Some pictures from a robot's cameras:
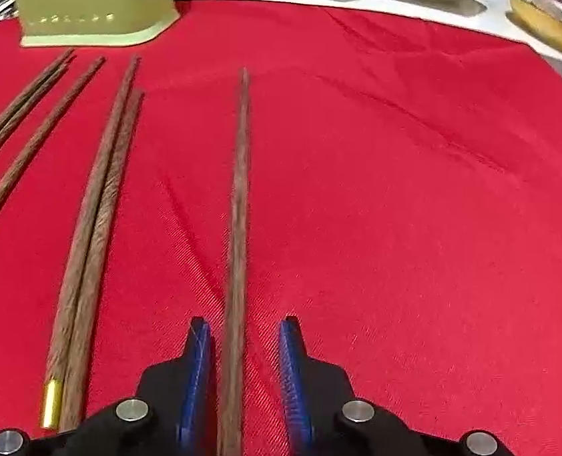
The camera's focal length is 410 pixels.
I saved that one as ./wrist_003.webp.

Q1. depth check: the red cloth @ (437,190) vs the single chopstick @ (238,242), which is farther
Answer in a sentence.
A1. That's the red cloth.

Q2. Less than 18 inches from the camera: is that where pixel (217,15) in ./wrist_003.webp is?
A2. Yep

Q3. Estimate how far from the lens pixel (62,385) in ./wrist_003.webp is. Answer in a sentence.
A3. Pixel (62,385) in ./wrist_003.webp sits about 4.4 inches away.

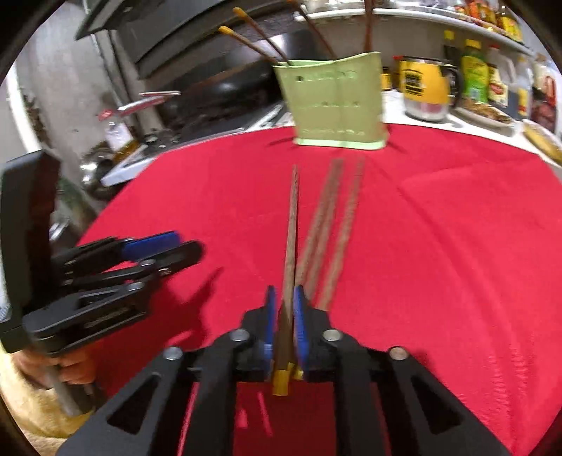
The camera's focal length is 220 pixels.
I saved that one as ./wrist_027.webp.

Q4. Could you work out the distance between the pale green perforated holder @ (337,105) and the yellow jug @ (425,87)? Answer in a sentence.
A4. I'd say 8.1 inches.

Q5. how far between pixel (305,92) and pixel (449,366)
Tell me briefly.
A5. Somewhere around 12.7 inches.

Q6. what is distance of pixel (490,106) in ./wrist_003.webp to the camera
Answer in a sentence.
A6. Pixel (490,106) in ./wrist_003.webp sits about 9.9 inches away.

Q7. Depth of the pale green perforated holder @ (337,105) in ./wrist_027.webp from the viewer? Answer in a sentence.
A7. It's about 9.2 inches away.

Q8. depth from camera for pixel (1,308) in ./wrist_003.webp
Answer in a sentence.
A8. I'd say 5.0 inches.

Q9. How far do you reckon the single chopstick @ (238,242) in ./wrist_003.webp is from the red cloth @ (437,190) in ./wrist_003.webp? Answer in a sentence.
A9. The distance is about 4.0 inches.

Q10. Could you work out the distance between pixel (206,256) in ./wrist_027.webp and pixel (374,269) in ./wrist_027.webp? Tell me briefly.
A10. Roughly 5.9 inches in a straight line.

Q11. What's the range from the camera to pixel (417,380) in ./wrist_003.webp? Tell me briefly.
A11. Maybe 5.0 inches.

